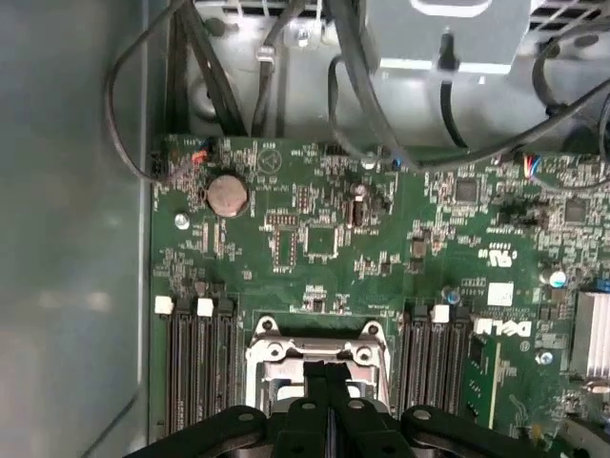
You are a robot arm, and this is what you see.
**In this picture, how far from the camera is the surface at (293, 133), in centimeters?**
It's about 20.9 cm away.

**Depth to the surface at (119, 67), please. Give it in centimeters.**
Looks like 15.7 cm.

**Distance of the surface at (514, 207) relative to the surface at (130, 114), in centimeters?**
Somewhere around 19.9 cm.

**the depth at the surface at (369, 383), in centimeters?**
Roughly 19.9 cm.

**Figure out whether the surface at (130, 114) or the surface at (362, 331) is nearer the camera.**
Looks like the surface at (130, 114).

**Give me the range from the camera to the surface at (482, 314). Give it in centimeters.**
The camera is 20.3 cm from the surface at (482, 314).

